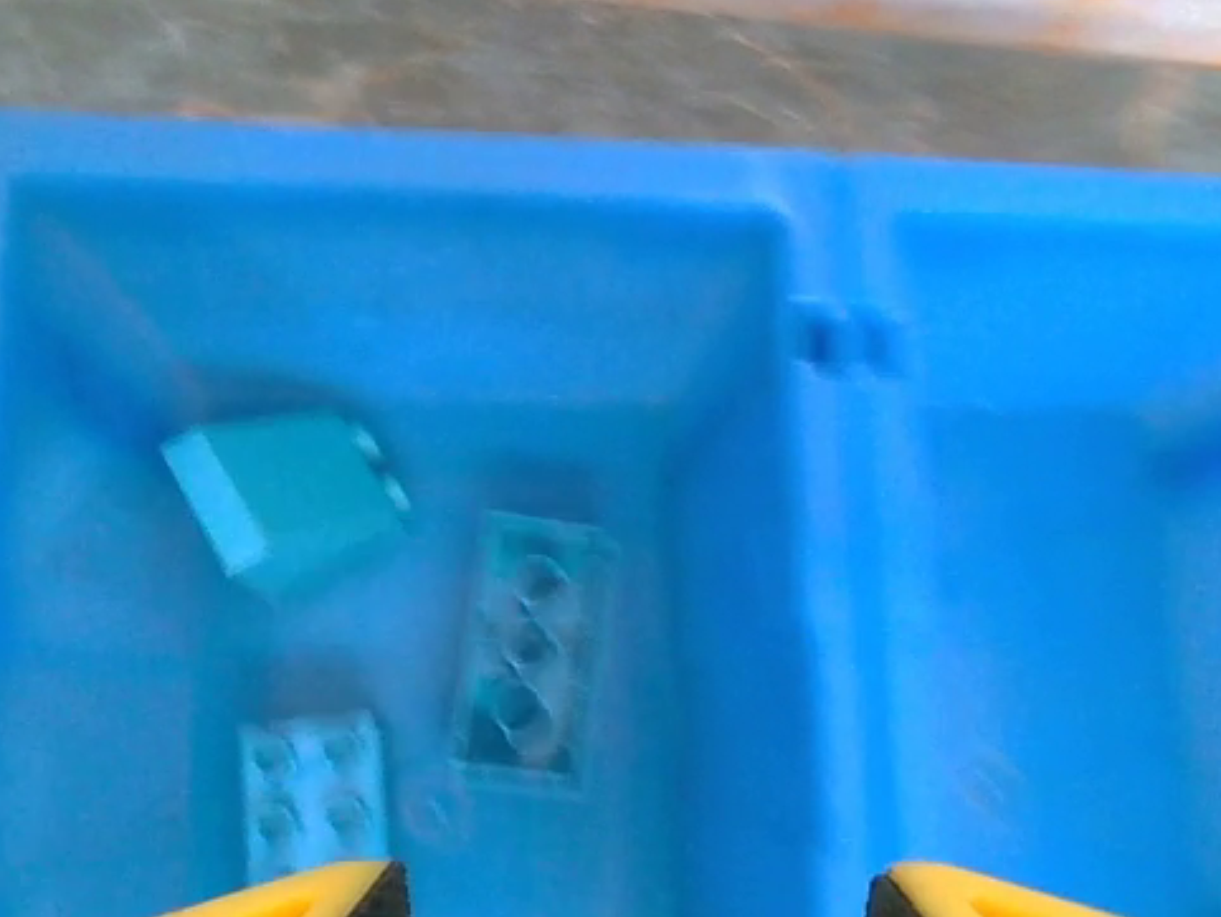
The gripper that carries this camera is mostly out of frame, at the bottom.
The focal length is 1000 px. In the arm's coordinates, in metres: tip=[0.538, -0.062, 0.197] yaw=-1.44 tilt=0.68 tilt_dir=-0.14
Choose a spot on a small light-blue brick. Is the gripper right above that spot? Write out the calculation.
Small light-blue brick: at (292, 497)
Where the gripper would land: (512, 805)
Error right in the image ≈ -0.054 m
Error up in the image ≈ 0.072 m
Image right, in the arm's axes = (cos(yaw), sin(yaw)) = (cos(-1.44), sin(-1.44)) = (0.130, -0.991)
Image up, in the arm's axes = (-sin(yaw), cos(yaw)) = (0.991, 0.130)
Move = error right × image right + error up × image up = -0.054 × (0.130, -0.991) + 0.072 × (0.991, 0.130) = (0.064, 0.063) m
New position = tip + move = (0.538, -0.062) + (0.064, 0.063) = (0.602, 0.001) m
Distance to move = √(0.064² + 0.063²) = 0.090 m
Lined up (within 0.02 m)? 0.090 ≥ 0.02, so no
